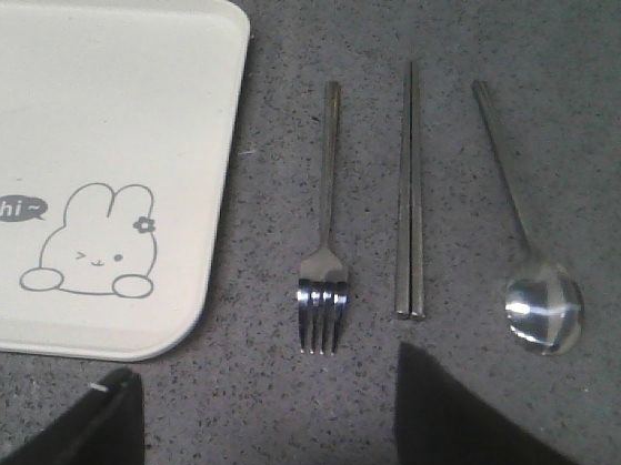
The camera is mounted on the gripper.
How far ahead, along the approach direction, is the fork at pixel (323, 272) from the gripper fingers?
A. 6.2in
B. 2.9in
A.
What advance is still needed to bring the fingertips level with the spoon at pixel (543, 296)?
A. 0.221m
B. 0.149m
B.
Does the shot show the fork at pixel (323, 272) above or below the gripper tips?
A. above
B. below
A.
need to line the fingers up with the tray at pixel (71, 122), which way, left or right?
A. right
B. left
B.
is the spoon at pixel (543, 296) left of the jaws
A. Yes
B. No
B.
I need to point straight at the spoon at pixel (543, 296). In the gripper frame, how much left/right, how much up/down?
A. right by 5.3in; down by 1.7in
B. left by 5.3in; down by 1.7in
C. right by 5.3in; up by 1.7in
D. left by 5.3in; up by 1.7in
A.
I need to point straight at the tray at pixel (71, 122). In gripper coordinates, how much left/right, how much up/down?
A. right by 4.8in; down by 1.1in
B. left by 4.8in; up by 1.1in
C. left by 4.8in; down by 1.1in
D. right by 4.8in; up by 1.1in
B.
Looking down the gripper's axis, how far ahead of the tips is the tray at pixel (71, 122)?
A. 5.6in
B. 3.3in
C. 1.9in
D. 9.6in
D.
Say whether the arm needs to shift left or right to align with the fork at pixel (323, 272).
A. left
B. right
B.
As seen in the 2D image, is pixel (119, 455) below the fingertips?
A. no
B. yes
B.
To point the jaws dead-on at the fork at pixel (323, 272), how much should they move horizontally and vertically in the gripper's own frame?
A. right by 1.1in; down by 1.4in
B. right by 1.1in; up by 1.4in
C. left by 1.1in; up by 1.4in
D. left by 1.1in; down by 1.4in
A.
